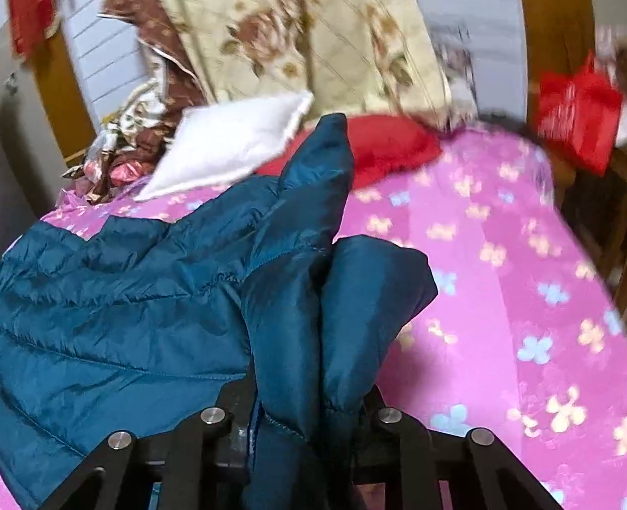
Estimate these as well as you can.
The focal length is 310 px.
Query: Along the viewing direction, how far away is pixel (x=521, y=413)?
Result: 19.2 centimetres
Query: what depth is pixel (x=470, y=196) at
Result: 45.8 centimetres
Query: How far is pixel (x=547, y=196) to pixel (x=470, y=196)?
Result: 17.3 centimetres
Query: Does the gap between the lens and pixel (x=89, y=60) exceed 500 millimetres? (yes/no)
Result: yes
